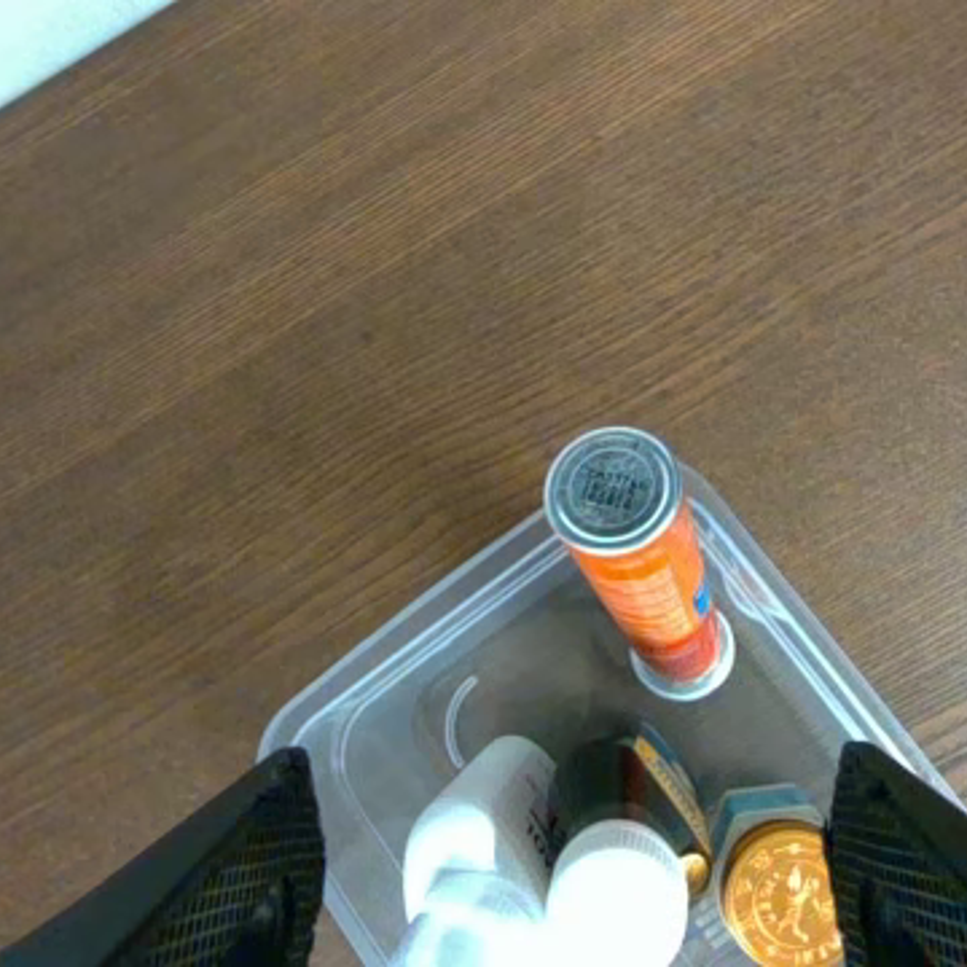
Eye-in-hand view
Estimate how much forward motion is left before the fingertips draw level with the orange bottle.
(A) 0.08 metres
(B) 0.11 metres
A
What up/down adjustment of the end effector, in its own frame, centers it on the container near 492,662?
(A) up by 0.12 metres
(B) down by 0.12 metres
B
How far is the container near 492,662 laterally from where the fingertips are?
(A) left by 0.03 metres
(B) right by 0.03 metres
A
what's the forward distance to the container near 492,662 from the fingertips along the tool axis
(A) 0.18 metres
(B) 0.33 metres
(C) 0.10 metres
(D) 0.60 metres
A
